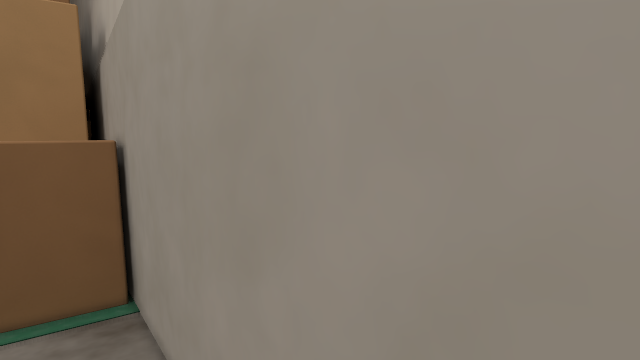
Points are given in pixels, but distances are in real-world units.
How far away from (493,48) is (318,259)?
9.17 inches

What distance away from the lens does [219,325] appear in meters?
0.61

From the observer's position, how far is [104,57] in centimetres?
161.5

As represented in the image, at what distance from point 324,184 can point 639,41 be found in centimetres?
23.4

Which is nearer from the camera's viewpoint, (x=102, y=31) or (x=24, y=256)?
(x=24, y=256)

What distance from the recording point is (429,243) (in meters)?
0.25

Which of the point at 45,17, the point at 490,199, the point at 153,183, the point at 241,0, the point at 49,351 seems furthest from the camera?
the point at 45,17

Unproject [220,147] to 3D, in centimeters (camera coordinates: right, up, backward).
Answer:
(-14.5, 4.7, -55.0)

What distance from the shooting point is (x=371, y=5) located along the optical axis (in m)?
0.28

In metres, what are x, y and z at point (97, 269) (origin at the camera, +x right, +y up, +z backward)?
(-0.775, -0.312, -1.314)

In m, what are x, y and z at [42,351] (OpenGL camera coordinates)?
(-0.777, -0.480, -1.056)

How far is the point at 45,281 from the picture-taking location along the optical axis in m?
1.23

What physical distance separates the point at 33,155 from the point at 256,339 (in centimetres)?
113.2

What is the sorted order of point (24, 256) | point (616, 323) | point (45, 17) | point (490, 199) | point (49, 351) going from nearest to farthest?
1. point (616, 323)
2. point (490, 199)
3. point (49, 351)
4. point (24, 256)
5. point (45, 17)

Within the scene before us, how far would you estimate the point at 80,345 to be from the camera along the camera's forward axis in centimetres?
108.2

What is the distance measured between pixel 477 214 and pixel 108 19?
1.89m

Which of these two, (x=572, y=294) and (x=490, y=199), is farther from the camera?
(x=490, y=199)

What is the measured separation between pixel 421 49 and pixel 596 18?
0.10 m

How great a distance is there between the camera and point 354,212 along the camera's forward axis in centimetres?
30.8

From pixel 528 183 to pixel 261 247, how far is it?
13.02 inches

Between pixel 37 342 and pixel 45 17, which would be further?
pixel 45 17

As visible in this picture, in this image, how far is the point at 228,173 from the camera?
0.53 m

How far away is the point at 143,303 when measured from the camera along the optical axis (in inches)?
48.37
